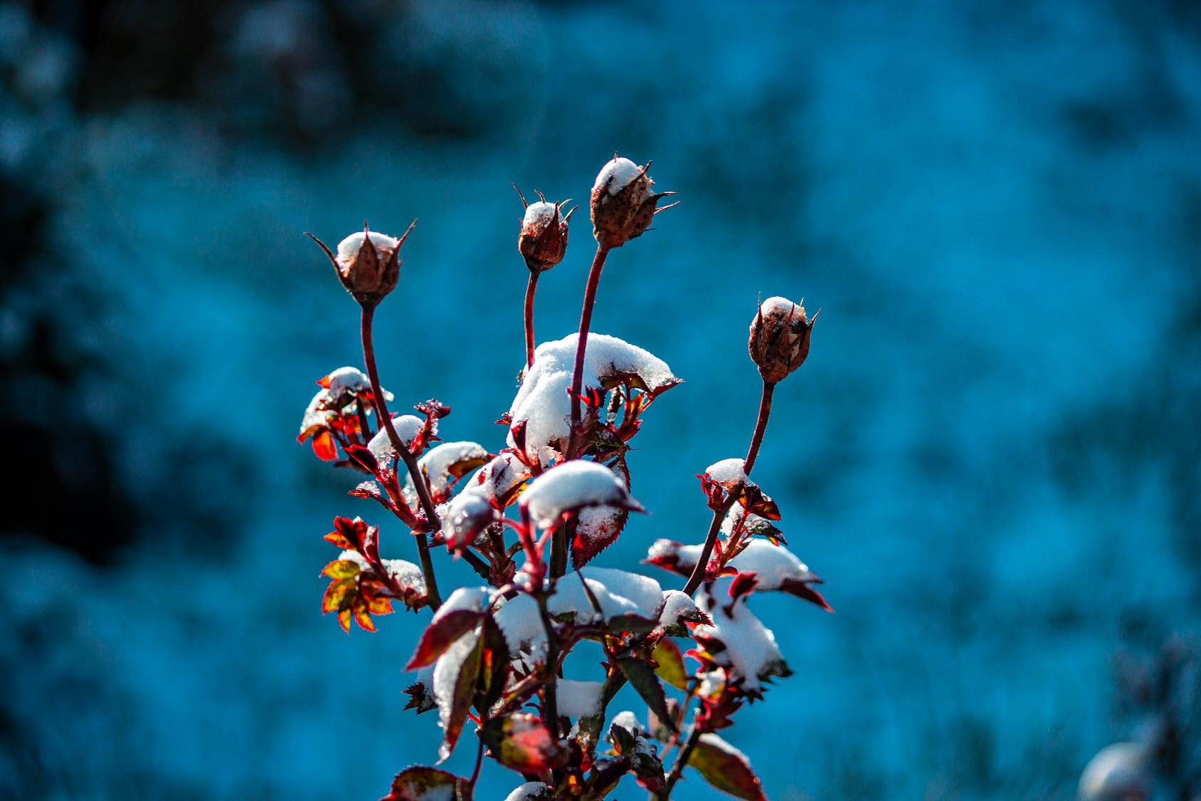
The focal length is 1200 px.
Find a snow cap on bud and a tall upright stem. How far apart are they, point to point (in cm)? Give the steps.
Snow cap on bud: at (368, 263), depth ~ 36.0 cm
Tall upright stem: at (403, 455), depth ~ 37.0 cm
Difference across the image ~ 5.8 cm
Depth difference = 37.0 - 36.0 = 1.0 cm
Distance = sqrt(difference across the image**2 + depth difference**2) = sqrt(5.8**2 + 1.0**2) = 5.9 cm
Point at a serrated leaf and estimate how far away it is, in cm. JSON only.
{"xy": [460, 687], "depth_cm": 32.8}
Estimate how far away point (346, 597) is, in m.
0.389
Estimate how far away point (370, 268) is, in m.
0.360
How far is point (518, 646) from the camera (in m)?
0.341
